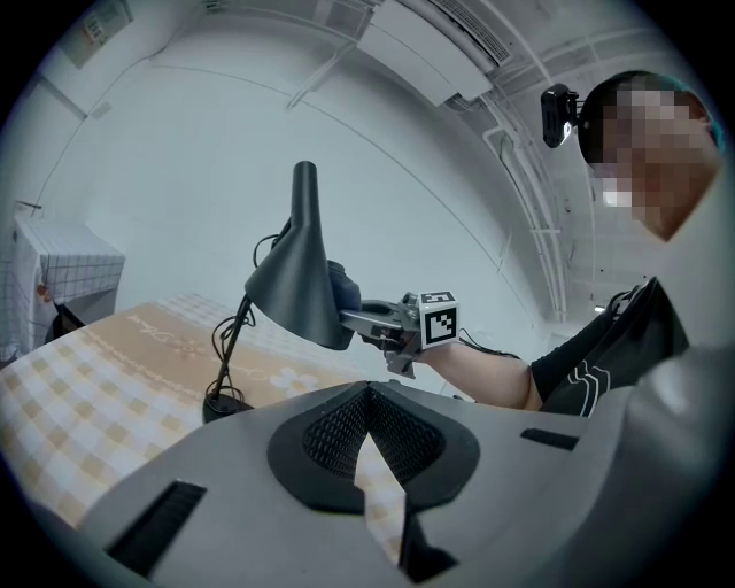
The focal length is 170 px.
As seen in the photo, which lies farther from the camera: the spot at pixel 470,278 or the lamp at 299,283?
Answer:
The spot at pixel 470,278
which one closer to camera, the spot at pixel 347,393 or the spot at pixel 392,145?
Answer:
The spot at pixel 347,393
Along the viewing direction, how far away is the spot at pixel 455,183?
Answer:
Approximately 1.42 meters
Does the camera see the spot at pixel 446,155 at a greater distance than the spot at pixel 480,295?
Answer:
No
Where along the depth axis is the spot at pixel 466,227, counting from the camera?
Answer:
Approximately 1.54 meters
Estimate the real-world distance between the spot at pixel 455,183 and the lamp at 299,283.
Answer:
Approximately 1.89 meters
